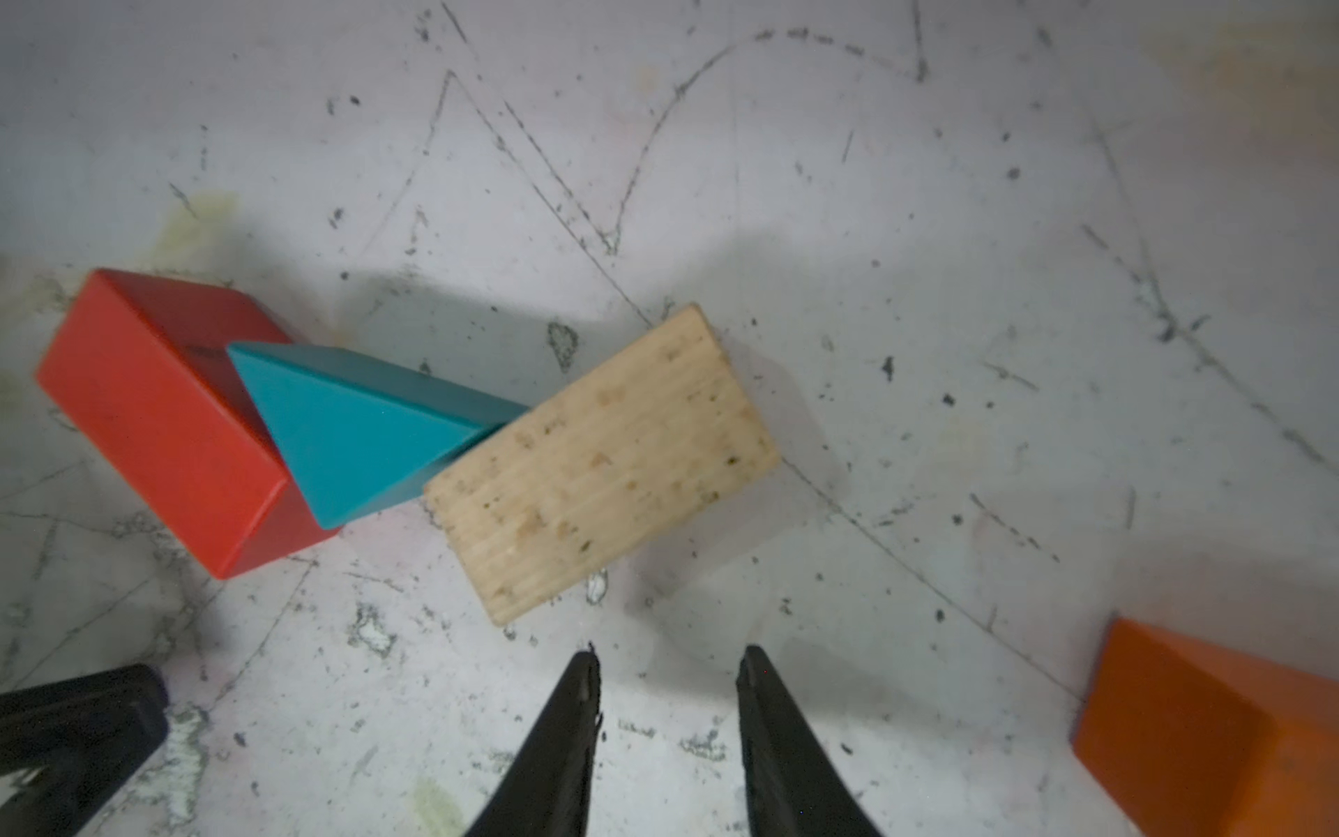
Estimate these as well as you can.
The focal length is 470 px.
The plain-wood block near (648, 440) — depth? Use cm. 8.0 cm.
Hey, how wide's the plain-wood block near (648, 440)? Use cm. 2.8 cm.
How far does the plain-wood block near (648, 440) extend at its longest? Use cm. 5.9 cm.
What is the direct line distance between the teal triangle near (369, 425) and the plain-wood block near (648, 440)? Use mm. 53 mm.
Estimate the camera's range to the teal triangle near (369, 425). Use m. 0.088 m.
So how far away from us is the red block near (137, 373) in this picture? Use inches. 3.7 in.
